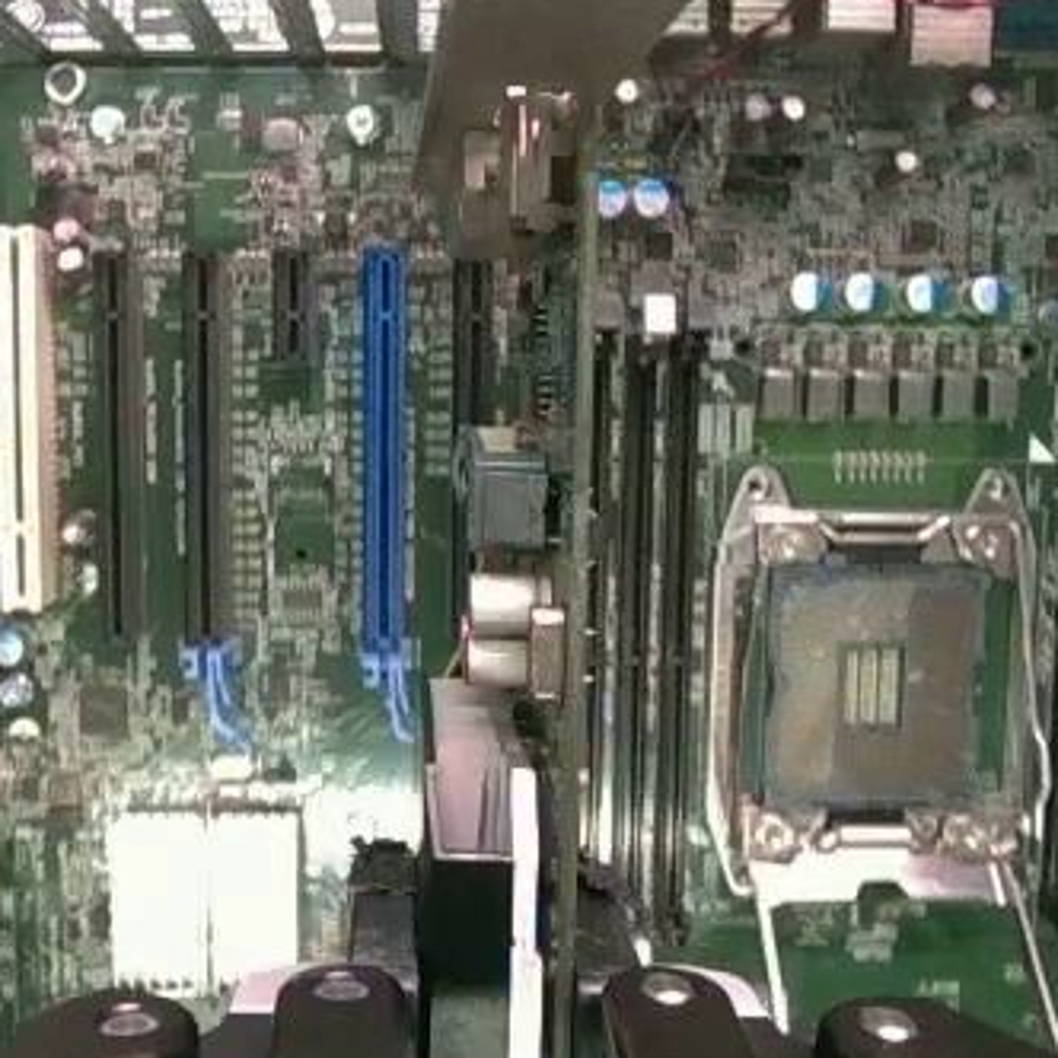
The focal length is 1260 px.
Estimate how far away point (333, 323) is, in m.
0.29
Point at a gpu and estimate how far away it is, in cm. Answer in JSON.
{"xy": [482, 842], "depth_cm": 12.4}
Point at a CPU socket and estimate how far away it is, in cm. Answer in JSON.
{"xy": [874, 677], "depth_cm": 29.7}
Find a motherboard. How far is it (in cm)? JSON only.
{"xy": [269, 521], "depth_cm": 29.5}
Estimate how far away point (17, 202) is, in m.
0.29
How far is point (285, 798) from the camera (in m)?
0.30
